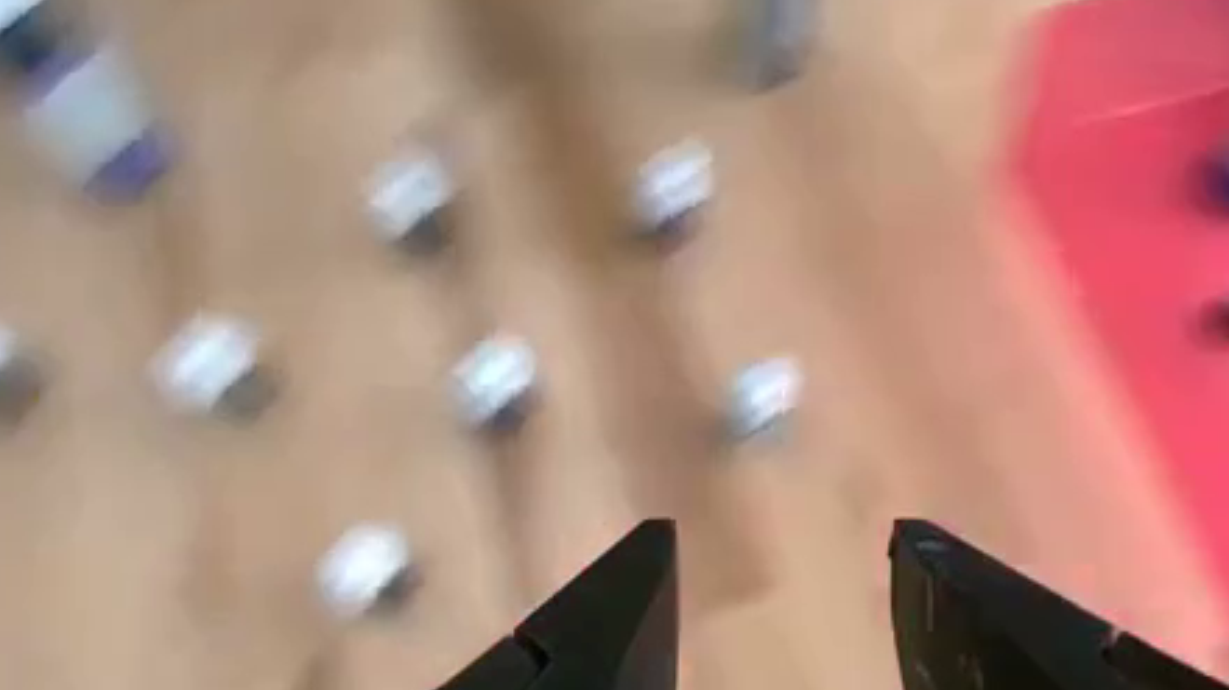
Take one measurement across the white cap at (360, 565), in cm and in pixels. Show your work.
Actual size ≈ 2.1 cm
Edge pixels: (337, 542), (386, 592)
Size in the image = √((386 − 337)² + (592 − 542)²) = 70 px
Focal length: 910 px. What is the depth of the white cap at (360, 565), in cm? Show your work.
Depth = focal length × actual size / size in the image = 910 × 2.1 / 70 = 27.3 cm
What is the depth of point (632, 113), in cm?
38.2
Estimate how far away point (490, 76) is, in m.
0.388
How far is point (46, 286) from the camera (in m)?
0.341
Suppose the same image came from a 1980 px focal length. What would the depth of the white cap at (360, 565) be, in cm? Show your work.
Depth = focal length × actual size / size in the image = 1980 × 2.1 / 70 = 59.4 cm
